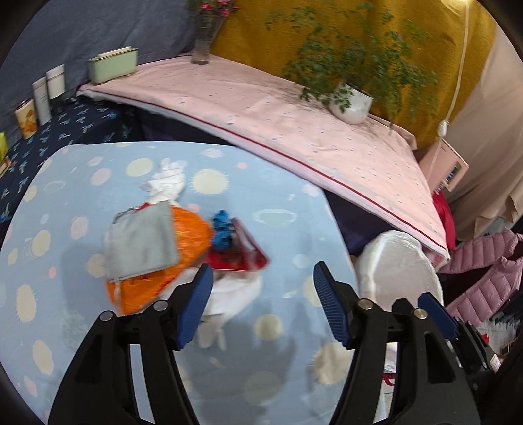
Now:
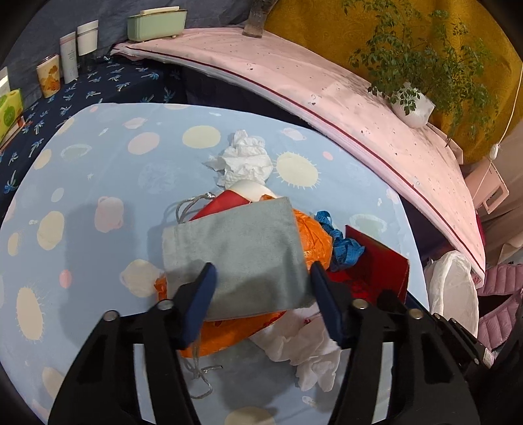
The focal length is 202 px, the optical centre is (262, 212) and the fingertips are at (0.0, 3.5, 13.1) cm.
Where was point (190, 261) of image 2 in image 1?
[116, 245]
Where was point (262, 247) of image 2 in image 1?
[151, 231]
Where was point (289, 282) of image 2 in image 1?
[164, 250]
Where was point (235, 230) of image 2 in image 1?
[138, 223]
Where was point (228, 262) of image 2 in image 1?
[134, 243]
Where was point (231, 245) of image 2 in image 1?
[136, 232]
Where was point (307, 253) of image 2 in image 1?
[182, 233]
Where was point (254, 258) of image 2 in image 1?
[146, 238]
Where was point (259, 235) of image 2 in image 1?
[150, 224]
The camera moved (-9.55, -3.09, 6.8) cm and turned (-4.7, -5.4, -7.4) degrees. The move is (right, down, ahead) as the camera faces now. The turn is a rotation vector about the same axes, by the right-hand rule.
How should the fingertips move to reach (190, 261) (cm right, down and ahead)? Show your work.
In image 1: (116, 245)
Lens distortion: large, but it mostly cancels out here
Without the rotation = (116, 245) rotated by (4.7, 5.4, 7.4) degrees = (142, 210)
Shift in y = 210 - 261 = -51 px
Pixels from centre = 210 - 212 = -2 px
Depth = (focal length * move down - pixels from centre * move ahead) / shift = (202 * (-3.09) - (-2) * 6.8) / (-51) = (-624.18 - (-13.6)) / (-51) = -610.58 / (-51) = 12.0 cm
Right of the camera ~ -4.6 cm
Down from the camera ~ 3.1 cm
Offset = (right, down, depth) - fingertips = (-4.6, 3.1, 12.0) - (0.0, 3.5, 13.1) = (-4.6, -0.4, -1.1) cm
Would closing now pinch that exact spot? maybe
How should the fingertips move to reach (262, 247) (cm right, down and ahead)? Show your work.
In image 1: (151, 231)
Lens distortion: too large to triangulate
Estimated depth ~ 12.2 cm
Right of the camera = (x - centre x) * depth / focal length = (262 - 262) * 12.2 / 202 = 0.0 cm
Down from the camera = (y - centre y) * depth / focal length = (247 - 212) * 12.2 / 202 = 2.1 cm
Offset = (right, down, depth) - fingertips = (0.0, 2.1, 12.2) - (0.0, 3.5, 13.1) = (0.0, -1.4, -0.9) cm
Would closing now pinch that exact spot? maybe
